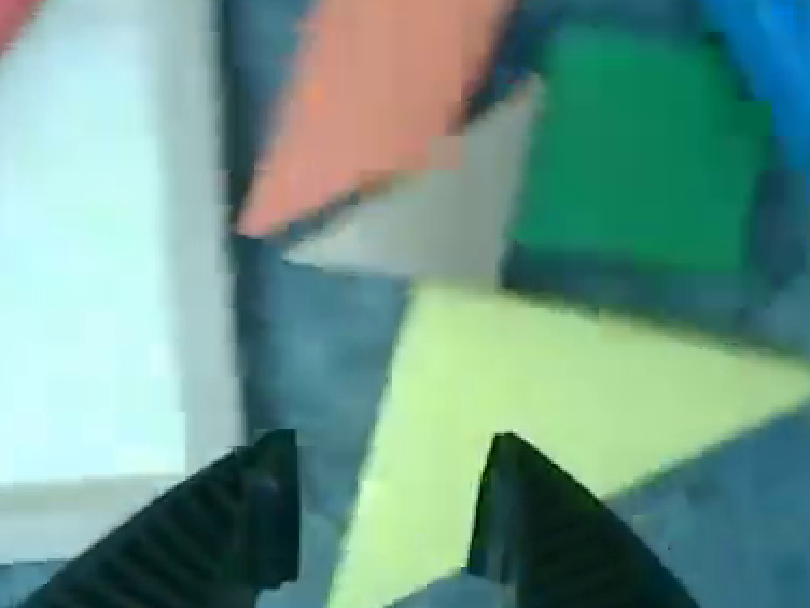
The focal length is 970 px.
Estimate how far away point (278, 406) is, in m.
0.170
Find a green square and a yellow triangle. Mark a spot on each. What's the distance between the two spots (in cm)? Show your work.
Green square: at (647, 162), depth ≈ 15.0 cm
Yellow triangle: at (623, 399), depth ≈ 15.6 cm
Gap across the image ≈ 3.7 cm
Depth gap = 15.6 − 15.0 = 0.6 cm
Distance = √(gap across the image² + depth gap²) = √(3.7² + 0.6²) = 3.7 cm
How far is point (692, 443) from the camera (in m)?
0.157
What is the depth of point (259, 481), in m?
0.114
